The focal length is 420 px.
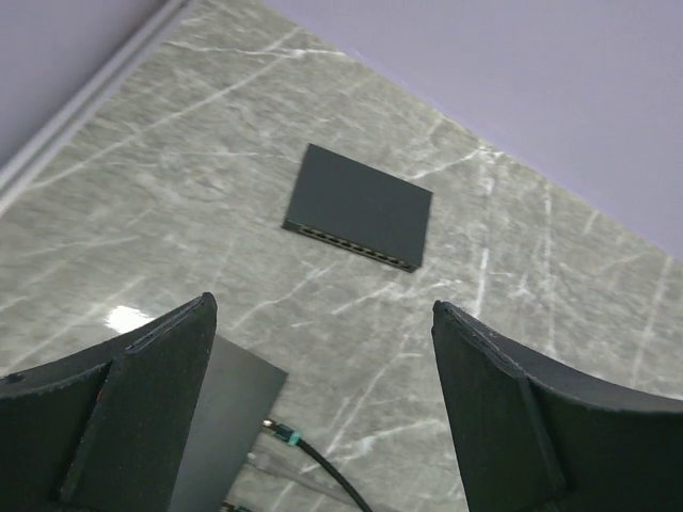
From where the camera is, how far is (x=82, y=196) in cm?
39.2

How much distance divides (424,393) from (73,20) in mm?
515

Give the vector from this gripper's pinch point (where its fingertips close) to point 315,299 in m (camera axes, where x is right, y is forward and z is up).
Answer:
(-0.020, 0.285, -0.024)

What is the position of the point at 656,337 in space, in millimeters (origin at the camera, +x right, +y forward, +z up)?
(446, 582, -111)

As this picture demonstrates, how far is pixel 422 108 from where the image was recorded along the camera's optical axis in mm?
579

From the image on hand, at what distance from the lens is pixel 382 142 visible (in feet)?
1.754

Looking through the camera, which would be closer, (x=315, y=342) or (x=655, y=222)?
(x=315, y=342)

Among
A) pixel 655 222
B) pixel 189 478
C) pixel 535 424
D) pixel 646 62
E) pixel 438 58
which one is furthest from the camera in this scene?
pixel 655 222

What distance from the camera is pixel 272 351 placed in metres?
0.402

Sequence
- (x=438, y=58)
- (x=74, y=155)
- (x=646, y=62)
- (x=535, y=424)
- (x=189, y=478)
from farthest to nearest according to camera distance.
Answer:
(x=438, y=58) > (x=646, y=62) > (x=74, y=155) > (x=189, y=478) > (x=535, y=424)

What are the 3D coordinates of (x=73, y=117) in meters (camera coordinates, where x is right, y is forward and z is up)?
(-0.271, 0.419, 0.143)

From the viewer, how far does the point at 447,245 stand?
51.4 centimetres

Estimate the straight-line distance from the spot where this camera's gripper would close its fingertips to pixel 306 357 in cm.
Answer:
27.5

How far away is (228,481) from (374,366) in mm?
172

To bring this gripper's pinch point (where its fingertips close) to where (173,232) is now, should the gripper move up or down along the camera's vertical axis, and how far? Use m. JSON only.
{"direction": "up", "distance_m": 0.044}

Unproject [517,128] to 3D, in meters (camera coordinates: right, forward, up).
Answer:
(0.245, 0.574, 0.180)

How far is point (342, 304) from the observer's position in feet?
1.451

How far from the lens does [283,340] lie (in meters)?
0.409

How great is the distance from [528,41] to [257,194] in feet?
1.161

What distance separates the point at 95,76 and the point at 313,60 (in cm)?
25.7

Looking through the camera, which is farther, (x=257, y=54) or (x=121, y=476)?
(x=257, y=54)

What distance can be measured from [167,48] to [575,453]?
21.62 inches

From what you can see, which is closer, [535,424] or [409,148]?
[535,424]

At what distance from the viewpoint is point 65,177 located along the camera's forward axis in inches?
15.46

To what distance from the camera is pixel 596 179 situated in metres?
0.594

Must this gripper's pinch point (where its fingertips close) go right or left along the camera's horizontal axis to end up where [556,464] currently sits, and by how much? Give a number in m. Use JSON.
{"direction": "right", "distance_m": 0.040}

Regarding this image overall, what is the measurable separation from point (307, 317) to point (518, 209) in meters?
0.341
